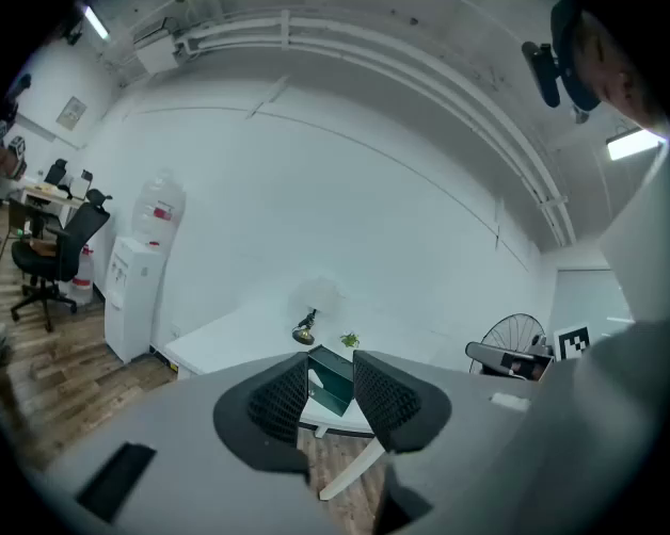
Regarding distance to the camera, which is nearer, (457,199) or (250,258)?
(250,258)

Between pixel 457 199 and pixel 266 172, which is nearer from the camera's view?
pixel 266 172

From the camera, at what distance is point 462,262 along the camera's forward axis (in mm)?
1170

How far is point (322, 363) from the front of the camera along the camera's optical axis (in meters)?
0.589

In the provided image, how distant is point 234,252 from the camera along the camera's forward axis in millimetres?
922

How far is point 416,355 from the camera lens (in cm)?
104.7

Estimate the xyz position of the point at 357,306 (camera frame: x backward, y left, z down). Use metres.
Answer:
(-1.011, -0.147, 0.251)

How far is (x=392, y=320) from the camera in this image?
1.037 m

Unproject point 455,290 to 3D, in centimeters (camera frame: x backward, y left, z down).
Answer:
(-113.7, -98.4, 18.6)

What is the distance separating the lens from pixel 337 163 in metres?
1.056

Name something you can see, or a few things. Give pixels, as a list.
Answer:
- box [333, 388]

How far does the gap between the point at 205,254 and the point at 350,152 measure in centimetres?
126.3

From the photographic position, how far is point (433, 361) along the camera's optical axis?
106.6 cm

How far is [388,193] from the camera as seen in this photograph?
43.33 inches

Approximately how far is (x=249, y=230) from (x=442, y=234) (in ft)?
4.686

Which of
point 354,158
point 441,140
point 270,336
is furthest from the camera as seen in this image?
point 441,140

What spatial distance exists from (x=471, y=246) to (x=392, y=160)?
103.0 centimetres

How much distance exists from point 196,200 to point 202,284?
1.957 feet
